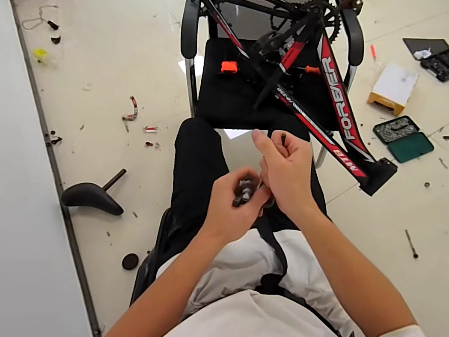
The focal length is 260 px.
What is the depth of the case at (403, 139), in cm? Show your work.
Edge pixels: (373, 128), (433, 150)
True span ≈ 34.6 cm
Apparent span = √((433 − 373)² + (150 − 128)²) = 64 px
Distance = focal length × true span / apparent span = 260 × 34.6 / 64 = 140.6 cm
